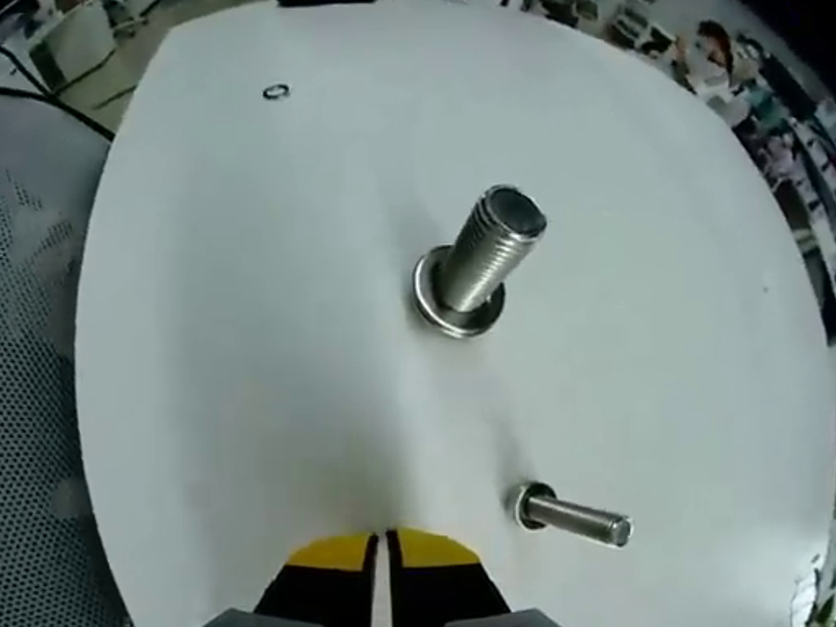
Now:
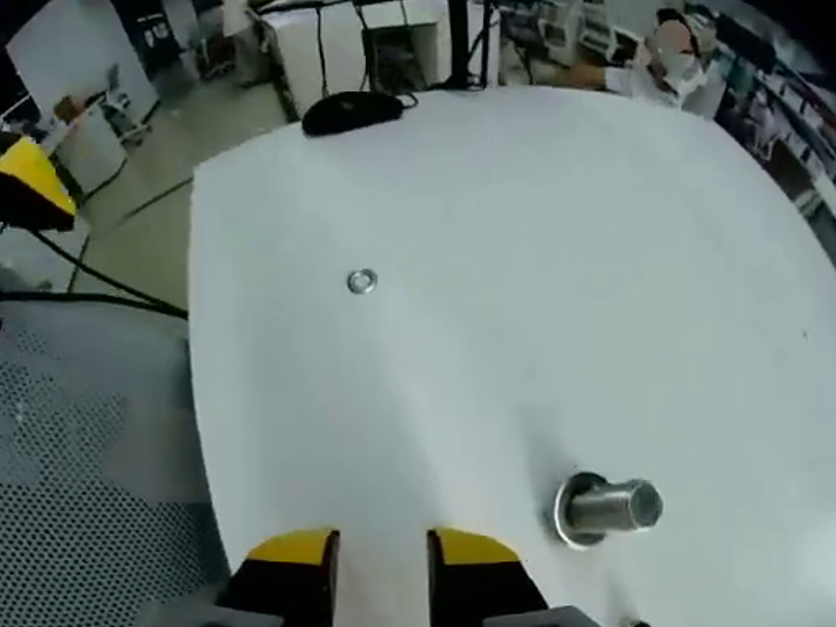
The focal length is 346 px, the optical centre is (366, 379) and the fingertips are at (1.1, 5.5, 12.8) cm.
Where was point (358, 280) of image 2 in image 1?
[274, 91]
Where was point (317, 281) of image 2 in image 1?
[242, 94]
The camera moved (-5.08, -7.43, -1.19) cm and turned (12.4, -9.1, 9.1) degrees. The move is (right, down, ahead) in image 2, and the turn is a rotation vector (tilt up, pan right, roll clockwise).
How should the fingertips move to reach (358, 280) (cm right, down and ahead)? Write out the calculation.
Same point in image 1: (274, 91)
Lens distortion: too large to triangulate
Depth ≈ 21.8 cm
Right of the camera ≈ -0.6 cm
Down from the camera ≈ -6.4 cm
From the fingertips = (right, down, depth) - fingertips = (-0.6, -6.4, 21.8) - (1.1, 5.5, 12.8) = (-1.7, -11.9, 9.0) cm
Between the fingers? no
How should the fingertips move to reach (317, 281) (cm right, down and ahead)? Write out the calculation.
Same point in image 1: (242, 94)
Lens distortion: too large to triangulate
Depth ≈ 22.3 cm
Right of the camera ≈ -3.3 cm
Down from the camera ≈ -6.6 cm
From the fingertips = (right, down, depth) - fingertips = (-3.3, -6.6, 22.3) - (1.1, 5.5, 12.8) = (-4.4, -12.1, 9.5) cm
Between the fingers? no
